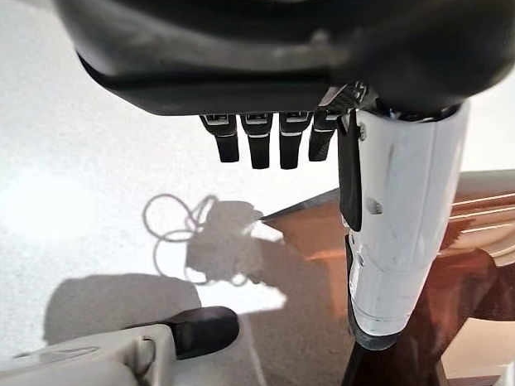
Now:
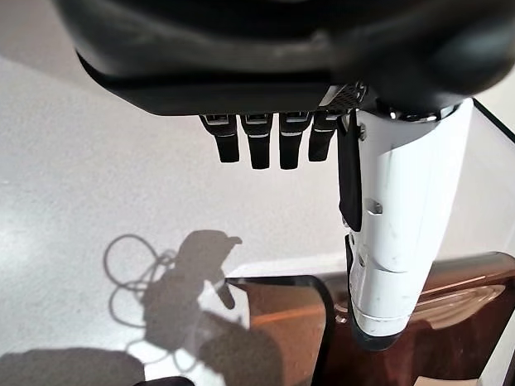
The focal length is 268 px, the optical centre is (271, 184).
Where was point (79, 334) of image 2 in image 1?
[123, 267]
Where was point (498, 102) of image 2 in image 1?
out of view
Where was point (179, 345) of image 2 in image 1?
[219, 280]
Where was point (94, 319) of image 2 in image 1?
[136, 254]
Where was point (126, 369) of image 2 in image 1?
[170, 300]
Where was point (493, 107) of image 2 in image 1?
out of view
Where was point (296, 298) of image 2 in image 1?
[334, 239]
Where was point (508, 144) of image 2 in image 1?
out of view
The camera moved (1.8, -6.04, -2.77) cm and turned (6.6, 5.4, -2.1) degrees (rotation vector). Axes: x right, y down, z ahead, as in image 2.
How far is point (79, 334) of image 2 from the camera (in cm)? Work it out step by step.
Same point in image 1: (123, 267)
Lens distortion: small
Without the rotation = (123, 267) rotated by (-6.6, -5.4, 2.1) degrees = (76, 302)
Parallax in y = 302 − 334 = -32 px
Pixels from centre = 302 − 184 = 118 px
Depth = (focal length × move down − pixels from centre × move ahead) / parallax = (268 × (-6.04) − 118 × (-2.77)) / (-32) = (-1618.72 − (-326.86)) / (-32) = -1291.86 / (-32) = 40.4 cm
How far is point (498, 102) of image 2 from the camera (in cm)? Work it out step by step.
Same point in image 1: out of view, so can't triangulate
Estimated depth ≈ 125.7 cm
